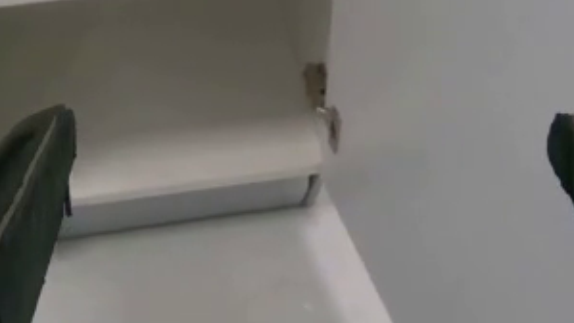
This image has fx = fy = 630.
which nearer the point at (382, 102) vs the point at (148, 79)	The point at (382, 102).
the point at (18, 297) distance from lens	9.2cm.
measured depth of the point at (33, 218)	10.0cm.
